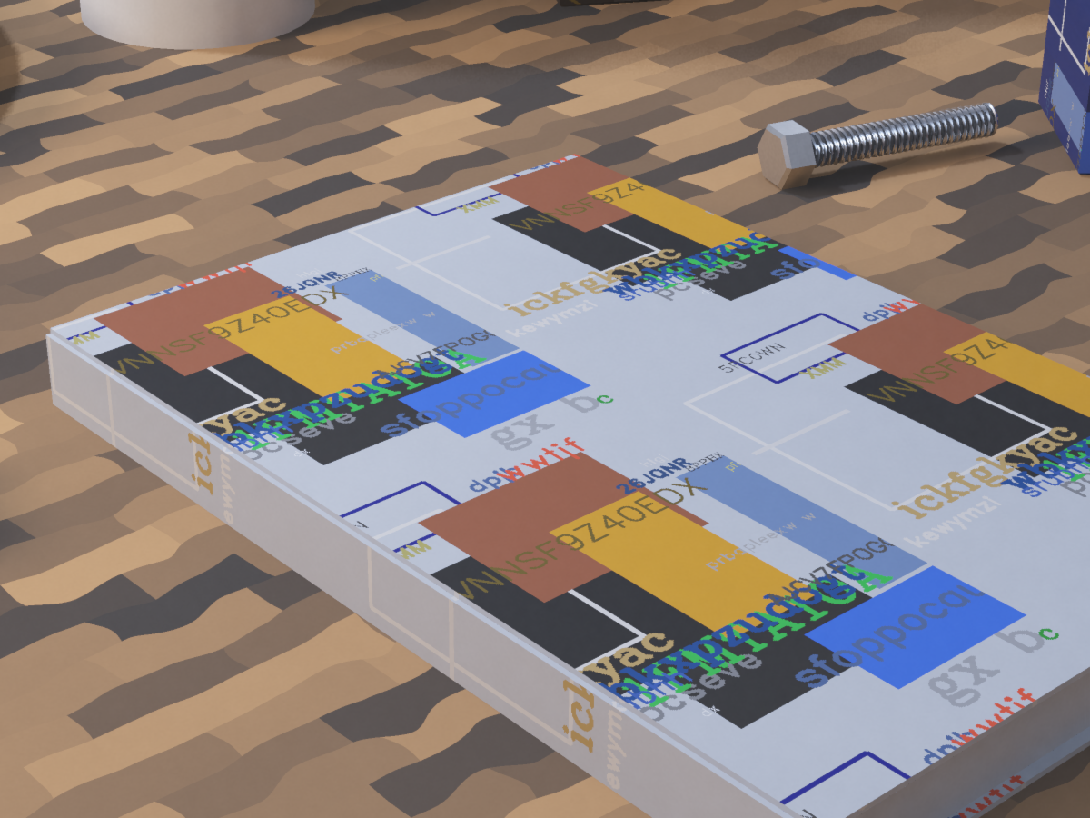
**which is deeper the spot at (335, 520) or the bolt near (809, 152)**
the bolt near (809, 152)

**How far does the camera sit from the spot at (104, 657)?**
about 0.341 m

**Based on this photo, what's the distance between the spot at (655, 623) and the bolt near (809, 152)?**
about 0.194 m

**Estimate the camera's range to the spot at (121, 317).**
about 0.407 m

